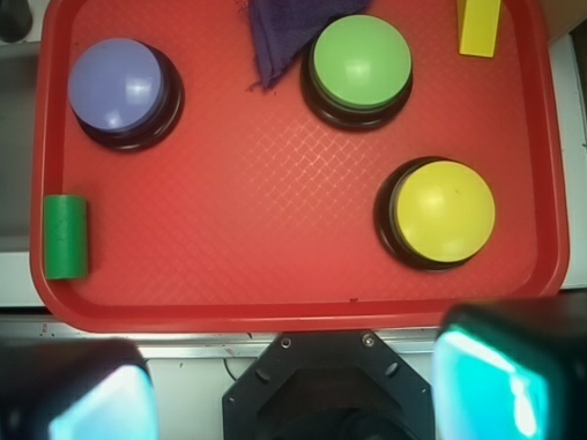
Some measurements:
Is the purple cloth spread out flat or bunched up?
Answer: The purple cloth is bunched up.
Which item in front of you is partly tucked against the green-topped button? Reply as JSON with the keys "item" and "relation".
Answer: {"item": "purple cloth", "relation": "next to the green-topped button"}
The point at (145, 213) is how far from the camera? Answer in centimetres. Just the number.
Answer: 29.3
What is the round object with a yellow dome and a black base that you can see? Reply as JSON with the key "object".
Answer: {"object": "push button"}
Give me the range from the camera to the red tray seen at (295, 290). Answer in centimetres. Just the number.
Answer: 29.0
